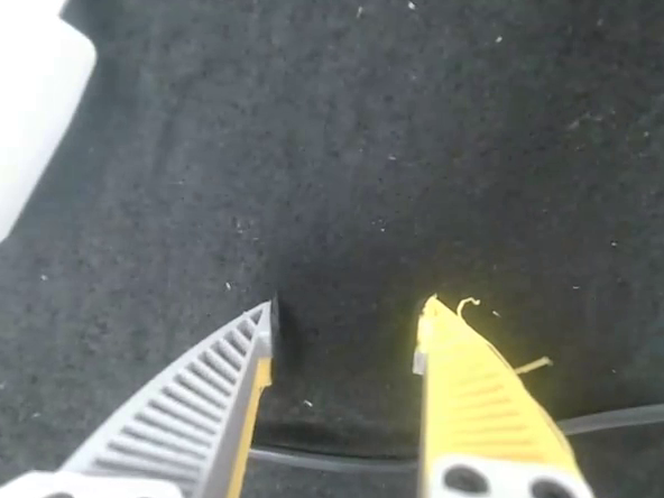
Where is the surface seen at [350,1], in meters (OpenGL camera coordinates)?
(0.004, 0.052, -0.107)

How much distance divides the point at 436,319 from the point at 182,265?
0.059 metres

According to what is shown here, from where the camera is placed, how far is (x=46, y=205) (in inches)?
4.38

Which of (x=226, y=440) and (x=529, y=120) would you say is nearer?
(x=226, y=440)

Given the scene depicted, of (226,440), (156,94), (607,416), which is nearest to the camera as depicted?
(226,440)

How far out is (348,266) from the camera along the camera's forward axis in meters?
0.119

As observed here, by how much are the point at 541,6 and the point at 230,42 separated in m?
0.067

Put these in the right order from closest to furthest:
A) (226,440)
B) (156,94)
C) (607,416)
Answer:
1. (226,440)
2. (156,94)
3. (607,416)

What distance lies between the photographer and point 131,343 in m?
0.119

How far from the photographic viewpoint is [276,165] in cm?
11.3

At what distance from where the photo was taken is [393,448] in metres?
0.130

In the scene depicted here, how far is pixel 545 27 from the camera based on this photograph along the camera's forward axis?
0.364 feet

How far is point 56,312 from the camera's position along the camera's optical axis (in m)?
0.116

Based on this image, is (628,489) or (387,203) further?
(628,489)

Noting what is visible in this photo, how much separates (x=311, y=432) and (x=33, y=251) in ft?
0.253

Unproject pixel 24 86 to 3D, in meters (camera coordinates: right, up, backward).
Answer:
(-0.054, 0.028, -0.089)

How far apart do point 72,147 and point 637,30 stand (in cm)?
12.6

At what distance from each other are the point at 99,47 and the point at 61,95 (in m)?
0.015

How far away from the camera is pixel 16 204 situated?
0.352 ft

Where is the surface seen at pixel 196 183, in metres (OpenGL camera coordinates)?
(-0.030, 0.015, -0.113)

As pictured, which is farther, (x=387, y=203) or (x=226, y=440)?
(x=387, y=203)

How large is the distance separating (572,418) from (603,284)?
35mm

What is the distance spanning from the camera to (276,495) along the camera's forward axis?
5.13 inches
